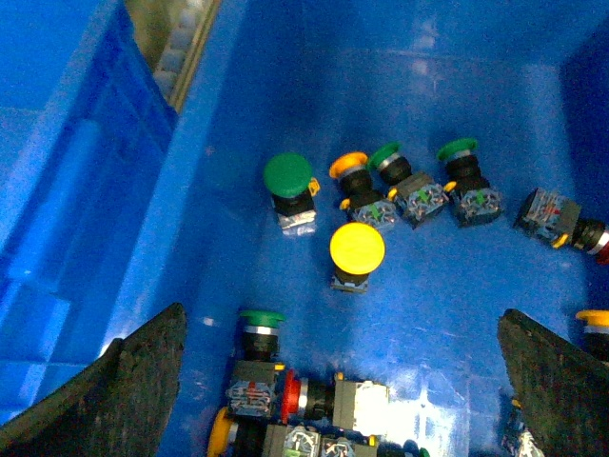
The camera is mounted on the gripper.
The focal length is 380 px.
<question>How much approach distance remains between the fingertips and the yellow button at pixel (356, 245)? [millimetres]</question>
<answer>149mm.</answer>
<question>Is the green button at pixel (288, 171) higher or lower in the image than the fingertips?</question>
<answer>Higher.</answer>
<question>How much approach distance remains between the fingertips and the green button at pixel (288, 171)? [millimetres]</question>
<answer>204mm.</answer>
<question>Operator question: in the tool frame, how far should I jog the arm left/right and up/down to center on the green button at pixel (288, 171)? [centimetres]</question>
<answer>2.1cm to the left / 3.7cm down.</answer>
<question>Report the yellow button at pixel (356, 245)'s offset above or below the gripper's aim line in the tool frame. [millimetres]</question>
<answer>70mm down.</answer>
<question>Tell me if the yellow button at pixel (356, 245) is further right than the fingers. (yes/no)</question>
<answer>Yes.</answer>
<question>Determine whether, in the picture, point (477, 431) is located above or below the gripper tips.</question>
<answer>Below.</answer>
